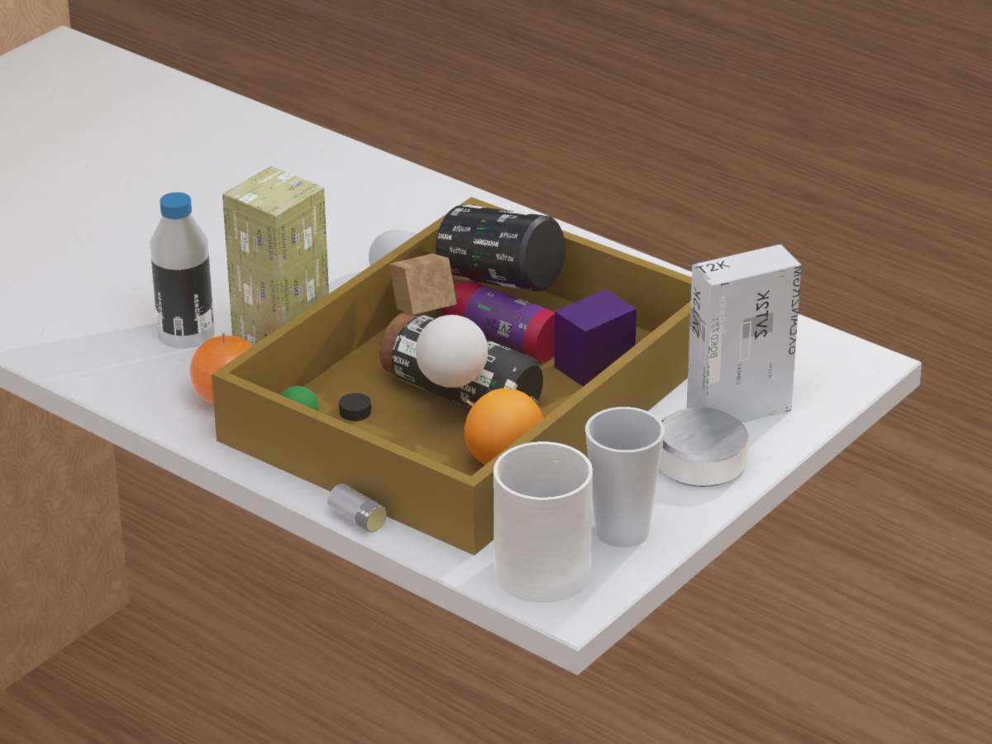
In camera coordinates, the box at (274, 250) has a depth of 2.5 m.
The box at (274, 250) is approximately 0.1 m in width.
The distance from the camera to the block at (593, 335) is 2.6 m.
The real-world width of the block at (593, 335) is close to 0.1 m.
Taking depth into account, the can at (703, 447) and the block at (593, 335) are 0.2 m apart.
